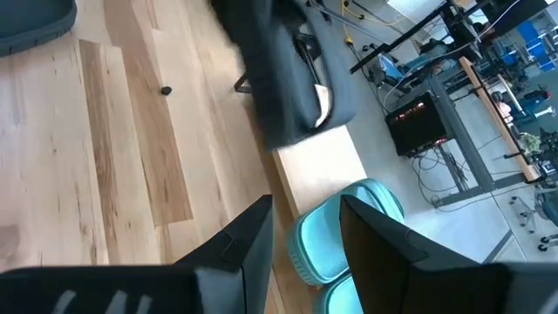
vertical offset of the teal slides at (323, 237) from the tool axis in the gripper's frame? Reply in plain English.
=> It's 0.145 m down.
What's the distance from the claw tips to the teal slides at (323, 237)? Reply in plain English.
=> roughly 0.232 m
